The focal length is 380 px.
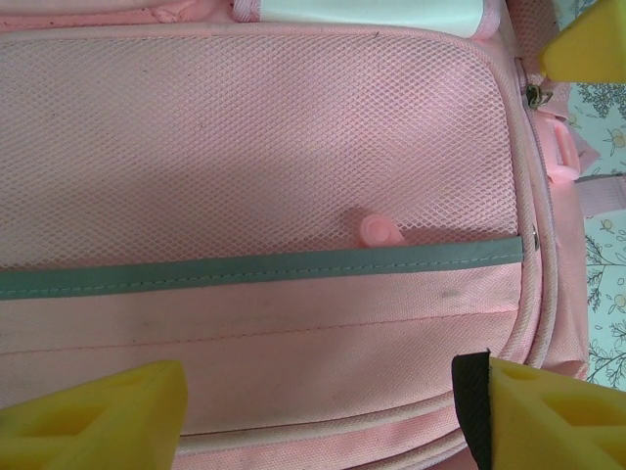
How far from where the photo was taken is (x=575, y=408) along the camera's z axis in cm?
7.1

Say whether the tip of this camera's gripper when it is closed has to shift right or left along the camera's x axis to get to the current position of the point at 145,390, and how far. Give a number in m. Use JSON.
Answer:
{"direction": "left", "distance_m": 0.035}

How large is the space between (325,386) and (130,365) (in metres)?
0.07

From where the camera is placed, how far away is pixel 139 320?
0.13 metres

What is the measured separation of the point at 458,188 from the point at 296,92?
0.07 meters

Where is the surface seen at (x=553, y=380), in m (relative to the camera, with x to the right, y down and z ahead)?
(0.047, 0.029, 0.075)

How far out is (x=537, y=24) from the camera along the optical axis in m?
0.18

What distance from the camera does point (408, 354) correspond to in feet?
0.47

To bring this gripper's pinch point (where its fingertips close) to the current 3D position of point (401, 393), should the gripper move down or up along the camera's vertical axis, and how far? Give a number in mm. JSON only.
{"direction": "down", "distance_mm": 25}

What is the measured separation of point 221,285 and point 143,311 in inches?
1.09

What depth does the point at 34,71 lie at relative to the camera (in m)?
0.13

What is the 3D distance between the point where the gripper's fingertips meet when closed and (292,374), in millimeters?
48

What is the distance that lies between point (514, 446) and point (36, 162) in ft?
0.52

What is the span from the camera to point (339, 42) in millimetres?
147

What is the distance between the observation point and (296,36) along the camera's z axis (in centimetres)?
14.4

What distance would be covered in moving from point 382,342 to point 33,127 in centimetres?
14.6

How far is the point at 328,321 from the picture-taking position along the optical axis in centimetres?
14.0

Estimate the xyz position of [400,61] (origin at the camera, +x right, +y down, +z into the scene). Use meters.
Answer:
(0.033, -0.068, 0.149)

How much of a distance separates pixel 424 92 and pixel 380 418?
0.415ft

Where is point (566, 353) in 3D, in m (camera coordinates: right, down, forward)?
(0.104, 0.049, 0.157)

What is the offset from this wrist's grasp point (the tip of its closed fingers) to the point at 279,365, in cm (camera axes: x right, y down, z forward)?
(-1.5, 1.2, 4.3)

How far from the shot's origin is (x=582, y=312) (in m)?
0.17
